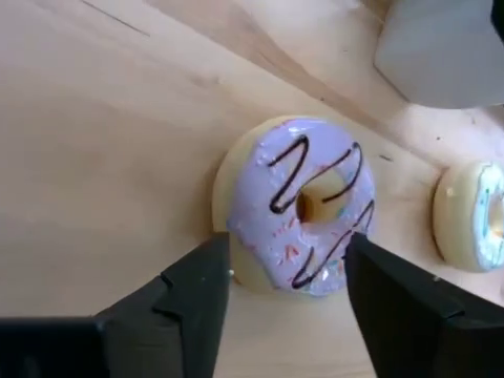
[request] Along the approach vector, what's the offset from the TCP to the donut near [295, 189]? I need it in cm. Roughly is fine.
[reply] 3cm ahead.
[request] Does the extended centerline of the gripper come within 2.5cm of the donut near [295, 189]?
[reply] yep
